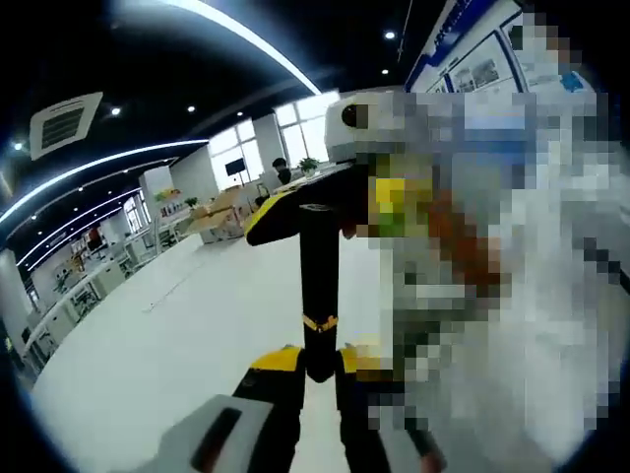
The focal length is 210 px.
Kindly provide the distance between the spot at pixel x=258, y=103 and the black lipstick seen at x=318, y=287.
210 in
Is the camera closer to the black lipstick seen at x=318, y=287 than to the spot at pixel x=150, y=322?
yes
How far do you reckon the spot at pixel x=389, y=328 is from the spot at pixel x=345, y=301?
4 in
camera to the spot at pixel x=258, y=103 distance pls
153 in
What distance separates the spot at pixel x=389, y=328 from the camera?
10 in
Of the spot at pixel x=345, y=301 and the spot at pixel x=177, y=198, which lies nearer to the camera?
the spot at pixel x=345, y=301
How far away does the spot at pixel x=192, y=236 sit from the point where this was shot?
46 in
